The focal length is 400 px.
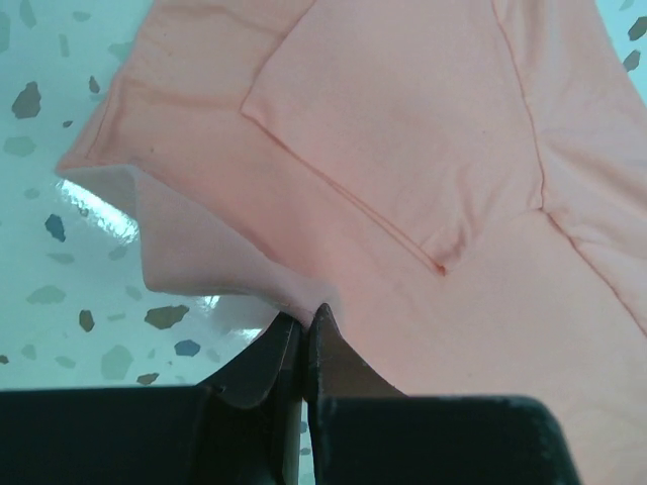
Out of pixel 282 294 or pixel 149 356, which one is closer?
pixel 282 294

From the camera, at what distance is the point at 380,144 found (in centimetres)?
25.5

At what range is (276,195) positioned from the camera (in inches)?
9.70

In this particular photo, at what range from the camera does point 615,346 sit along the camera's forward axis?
1.103ft

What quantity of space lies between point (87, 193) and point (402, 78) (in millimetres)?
202

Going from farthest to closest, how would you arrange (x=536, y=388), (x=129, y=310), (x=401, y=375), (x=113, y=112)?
1. (x=536, y=388)
2. (x=401, y=375)
3. (x=129, y=310)
4. (x=113, y=112)

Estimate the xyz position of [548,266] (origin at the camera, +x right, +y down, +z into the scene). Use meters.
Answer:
(0.170, 0.016, 0.304)

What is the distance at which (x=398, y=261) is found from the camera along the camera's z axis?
27.4 centimetres

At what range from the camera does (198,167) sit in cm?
23.3

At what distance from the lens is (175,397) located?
0.03m

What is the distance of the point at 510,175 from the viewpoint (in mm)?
281

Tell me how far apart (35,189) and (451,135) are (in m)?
0.25

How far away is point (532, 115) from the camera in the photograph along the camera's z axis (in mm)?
276

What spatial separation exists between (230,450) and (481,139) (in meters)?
0.27

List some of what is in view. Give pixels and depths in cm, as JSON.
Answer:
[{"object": "pink shirt", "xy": [425, 152], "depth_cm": 26.3}, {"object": "sleeve", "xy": [384, 131], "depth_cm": 25.4}]

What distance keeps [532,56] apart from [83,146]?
0.952 feet

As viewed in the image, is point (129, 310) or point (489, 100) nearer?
point (129, 310)

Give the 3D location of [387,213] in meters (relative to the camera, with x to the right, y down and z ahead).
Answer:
(0.039, -0.022, 0.265)
